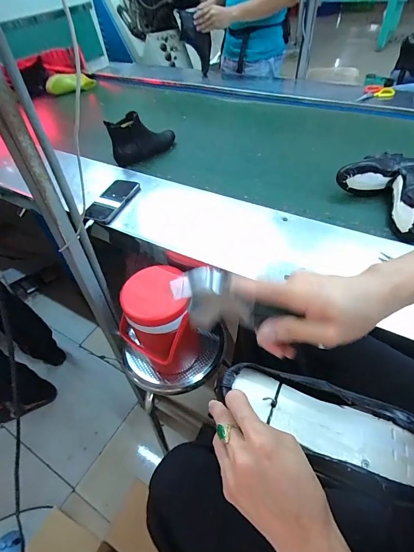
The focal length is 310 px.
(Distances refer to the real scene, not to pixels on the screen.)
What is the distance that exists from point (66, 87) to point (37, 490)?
1.743m

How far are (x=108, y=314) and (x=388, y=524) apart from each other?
68.7cm

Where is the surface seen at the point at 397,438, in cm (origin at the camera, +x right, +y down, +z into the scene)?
(17.6, 15.0, 28.5)

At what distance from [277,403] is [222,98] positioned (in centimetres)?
139.1

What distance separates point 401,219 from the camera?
0.681 metres

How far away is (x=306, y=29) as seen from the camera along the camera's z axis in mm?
1251

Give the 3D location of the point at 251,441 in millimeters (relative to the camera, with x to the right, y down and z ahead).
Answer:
(35, 130, 241)

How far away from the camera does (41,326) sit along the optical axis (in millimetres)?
1228

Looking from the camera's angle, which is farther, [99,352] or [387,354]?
[99,352]

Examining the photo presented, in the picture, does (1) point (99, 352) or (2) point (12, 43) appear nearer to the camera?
(1) point (99, 352)

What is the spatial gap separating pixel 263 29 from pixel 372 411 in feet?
5.493

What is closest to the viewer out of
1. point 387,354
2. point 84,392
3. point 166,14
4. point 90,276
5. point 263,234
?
point 387,354

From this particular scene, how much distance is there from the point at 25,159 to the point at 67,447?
106.9cm

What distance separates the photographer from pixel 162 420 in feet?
3.878

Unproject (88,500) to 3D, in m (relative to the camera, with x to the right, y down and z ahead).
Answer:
(-0.386, 0.735, 1.009)

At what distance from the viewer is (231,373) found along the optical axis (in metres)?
0.332

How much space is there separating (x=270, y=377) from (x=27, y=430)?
1.190 metres

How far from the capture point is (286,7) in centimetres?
130.8

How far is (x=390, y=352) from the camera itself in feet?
1.587

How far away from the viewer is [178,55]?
1907mm

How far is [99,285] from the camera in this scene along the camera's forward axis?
703mm

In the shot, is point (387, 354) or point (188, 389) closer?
point (387, 354)

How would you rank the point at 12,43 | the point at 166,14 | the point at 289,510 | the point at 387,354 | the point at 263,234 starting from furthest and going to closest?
1. the point at 166,14
2. the point at 12,43
3. the point at 263,234
4. the point at 387,354
5. the point at 289,510
